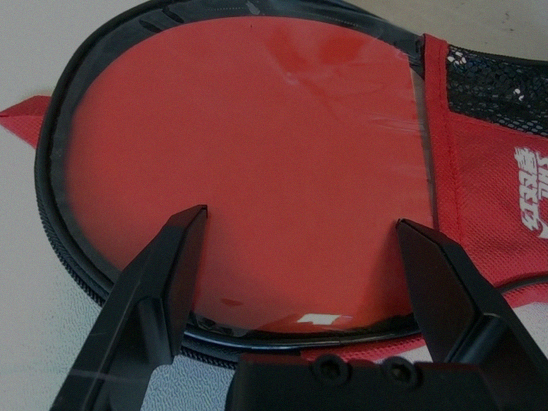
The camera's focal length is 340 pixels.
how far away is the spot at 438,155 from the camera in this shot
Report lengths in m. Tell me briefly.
Somewhere near 0.152 m.

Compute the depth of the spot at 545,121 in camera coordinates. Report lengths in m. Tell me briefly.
Around 0.162 m.

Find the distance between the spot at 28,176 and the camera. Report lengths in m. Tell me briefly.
Looks like 0.162 m.

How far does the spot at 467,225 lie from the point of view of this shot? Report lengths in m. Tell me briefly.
Estimated at 0.143 m.

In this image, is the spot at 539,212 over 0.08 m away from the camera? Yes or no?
yes

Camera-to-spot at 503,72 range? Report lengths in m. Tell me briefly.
I'd say 0.180 m.

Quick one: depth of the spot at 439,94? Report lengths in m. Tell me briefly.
0.168 m or so.

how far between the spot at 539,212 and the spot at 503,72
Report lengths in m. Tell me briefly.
0.082 m

